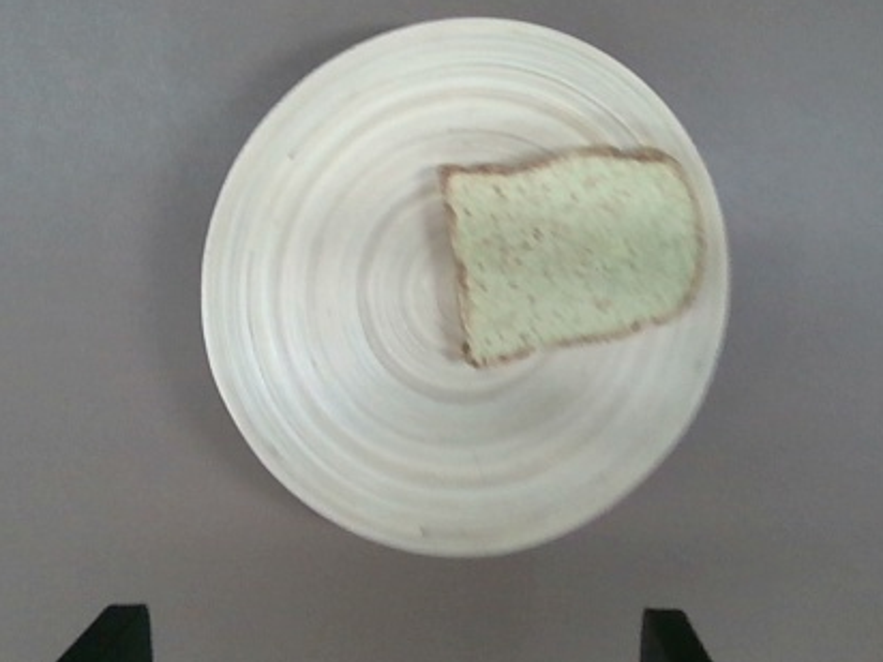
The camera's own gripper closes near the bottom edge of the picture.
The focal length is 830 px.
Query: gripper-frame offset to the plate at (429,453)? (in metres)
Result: left: 0.002, down: 0.034, forward: 0.337
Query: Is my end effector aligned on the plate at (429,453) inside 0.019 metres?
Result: no
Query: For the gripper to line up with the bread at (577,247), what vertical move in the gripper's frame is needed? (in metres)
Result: up: 0.089
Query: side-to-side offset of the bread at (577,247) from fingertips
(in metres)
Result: right: 0.084
